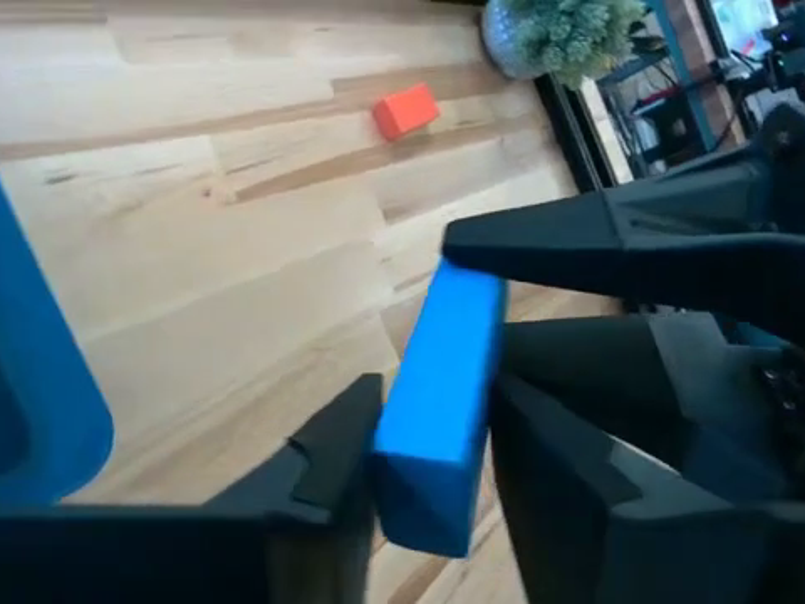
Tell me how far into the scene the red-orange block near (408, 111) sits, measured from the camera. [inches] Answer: 16.9 inches.
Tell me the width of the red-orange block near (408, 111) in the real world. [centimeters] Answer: 3.5 centimeters.
